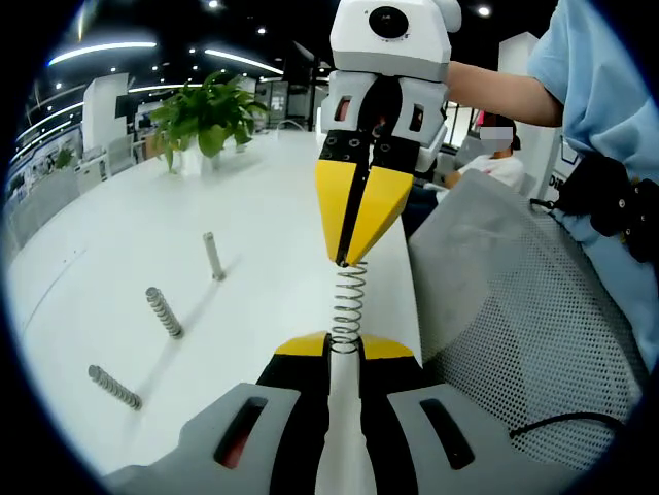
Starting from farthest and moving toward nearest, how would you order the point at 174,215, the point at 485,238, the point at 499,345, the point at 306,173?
the point at 306,173, the point at 174,215, the point at 485,238, the point at 499,345

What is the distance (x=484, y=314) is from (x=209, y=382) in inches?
10.38

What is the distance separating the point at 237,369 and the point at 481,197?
323mm

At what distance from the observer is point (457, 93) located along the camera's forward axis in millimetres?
174

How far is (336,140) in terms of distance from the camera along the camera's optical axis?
0.111 metres

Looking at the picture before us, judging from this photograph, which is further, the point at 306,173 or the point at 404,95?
the point at 306,173

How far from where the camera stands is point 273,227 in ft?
1.089

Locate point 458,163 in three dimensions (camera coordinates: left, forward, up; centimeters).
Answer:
(-131.8, 201.6, 85.3)

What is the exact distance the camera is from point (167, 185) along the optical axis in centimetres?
46.0

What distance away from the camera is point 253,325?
184 millimetres

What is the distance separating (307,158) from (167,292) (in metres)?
0.678

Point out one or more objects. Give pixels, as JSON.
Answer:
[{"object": "loose spring", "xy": [348, 304]}]

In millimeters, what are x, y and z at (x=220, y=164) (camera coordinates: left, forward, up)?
(395, 627, 260)

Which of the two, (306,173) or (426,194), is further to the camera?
(426,194)

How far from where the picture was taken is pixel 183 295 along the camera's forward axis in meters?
0.193

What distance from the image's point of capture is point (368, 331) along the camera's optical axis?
19.5cm

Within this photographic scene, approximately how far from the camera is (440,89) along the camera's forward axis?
10.6 cm

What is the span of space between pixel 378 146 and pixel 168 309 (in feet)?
0.659
